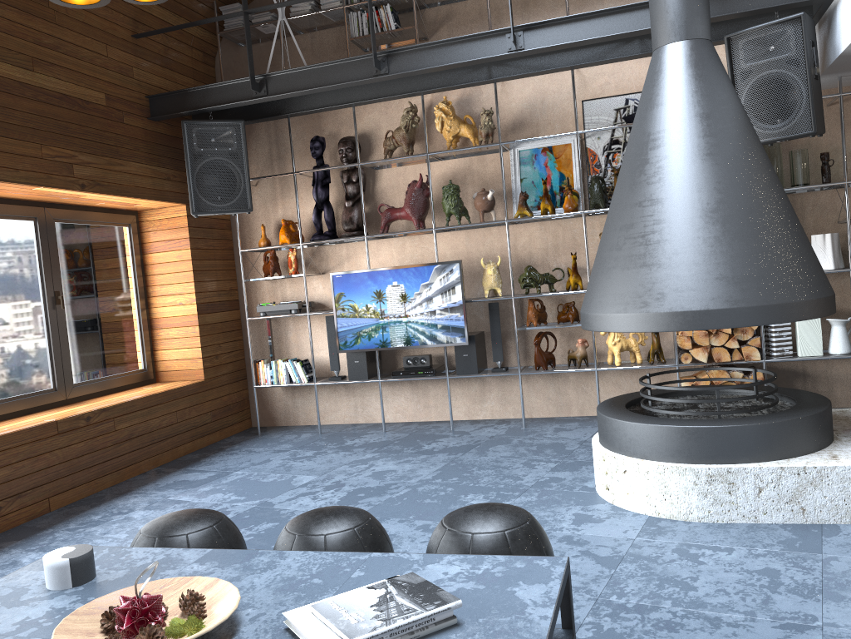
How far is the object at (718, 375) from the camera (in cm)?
523.6
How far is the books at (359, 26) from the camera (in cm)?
582.2
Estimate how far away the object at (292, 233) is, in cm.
615.5
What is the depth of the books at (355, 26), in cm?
585.1
